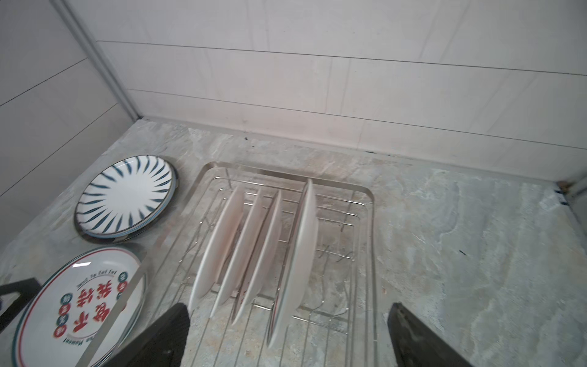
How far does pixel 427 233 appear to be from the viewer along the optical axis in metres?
0.404

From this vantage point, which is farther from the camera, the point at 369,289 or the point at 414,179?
the point at 414,179

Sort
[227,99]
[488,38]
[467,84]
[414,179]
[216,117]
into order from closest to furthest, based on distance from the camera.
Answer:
[488,38] < [467,84] < [414,179] < [227,99] < [216,117]

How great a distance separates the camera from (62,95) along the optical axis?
0.523 metres

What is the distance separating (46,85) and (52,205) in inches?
10.60

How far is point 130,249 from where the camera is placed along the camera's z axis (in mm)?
403

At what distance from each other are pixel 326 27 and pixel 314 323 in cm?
48.9

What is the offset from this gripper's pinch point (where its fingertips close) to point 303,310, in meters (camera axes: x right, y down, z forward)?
(0.032, 0.128, 0.247)

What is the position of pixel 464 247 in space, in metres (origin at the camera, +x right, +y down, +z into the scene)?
(0.338, 0.092, 0.385)

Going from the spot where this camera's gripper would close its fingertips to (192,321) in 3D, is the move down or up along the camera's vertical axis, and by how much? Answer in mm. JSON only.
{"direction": "down", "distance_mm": 146}

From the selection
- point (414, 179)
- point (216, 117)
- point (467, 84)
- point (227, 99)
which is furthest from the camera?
point (216, 117)

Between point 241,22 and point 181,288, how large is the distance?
0.497 metres

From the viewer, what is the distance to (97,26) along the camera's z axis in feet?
1.677

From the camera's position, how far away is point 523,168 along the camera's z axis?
468 mm

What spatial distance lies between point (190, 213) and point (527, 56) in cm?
67.1

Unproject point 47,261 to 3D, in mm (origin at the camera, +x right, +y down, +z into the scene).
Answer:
(-489, 127, 423)

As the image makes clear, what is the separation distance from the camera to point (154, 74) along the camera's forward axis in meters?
0.568

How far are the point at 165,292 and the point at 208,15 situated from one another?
51.4 cm

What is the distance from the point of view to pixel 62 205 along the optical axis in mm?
503

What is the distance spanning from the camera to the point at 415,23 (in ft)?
1.140

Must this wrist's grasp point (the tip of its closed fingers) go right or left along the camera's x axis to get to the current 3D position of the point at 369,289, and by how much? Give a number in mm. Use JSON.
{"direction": "right", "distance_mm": 146}

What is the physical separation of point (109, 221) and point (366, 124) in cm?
61.0

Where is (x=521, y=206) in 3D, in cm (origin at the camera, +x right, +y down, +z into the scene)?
(48.9, 2.3, 42.4)

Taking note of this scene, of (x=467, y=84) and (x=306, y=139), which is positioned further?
(x=306, y=139)

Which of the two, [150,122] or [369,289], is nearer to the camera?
[369,289]

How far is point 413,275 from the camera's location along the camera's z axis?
1.189ft

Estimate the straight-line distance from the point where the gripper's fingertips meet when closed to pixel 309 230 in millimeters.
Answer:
109
